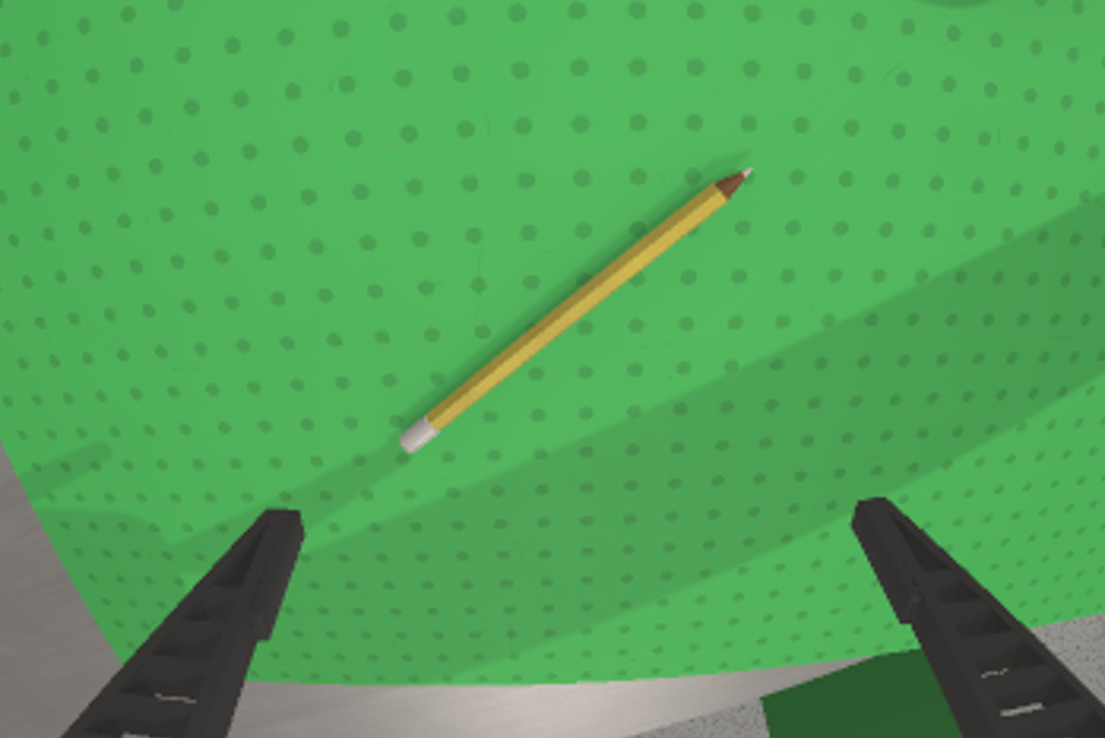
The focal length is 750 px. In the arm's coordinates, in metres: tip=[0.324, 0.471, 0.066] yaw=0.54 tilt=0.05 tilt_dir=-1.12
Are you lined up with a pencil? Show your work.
Pencil: pixel (574, 308)
Spot straight below the gripper: (562, 283)
Offset right in the image ≈ 0.004 m
Offset up in the image ≈ -0.006 m
Image right, in the arm's axes = (cos(yaw), sin(yaw)) = (cos(0.54), sin(0.54)) = (0.858, 0.514)
Image up, in the arm's axes = (-sin(yaw), cos(yaw)) = (-0.514, 0.858)
Move = offset right × image right + offset up × image up = 0.004 × (0.858, 0.514) + (-0.006) × (-0.514, 0.858) = (0.007, -0.003) m
Goal = tip + move = (0.324, 0.471) + (0.007, -0.003) = (0.331, 0.468) m
Length of the move = √(0.007² + (-0.003)²) = 0.008 m
Lined up (within 0.02 m)? 0.008 < 0.02, so yes
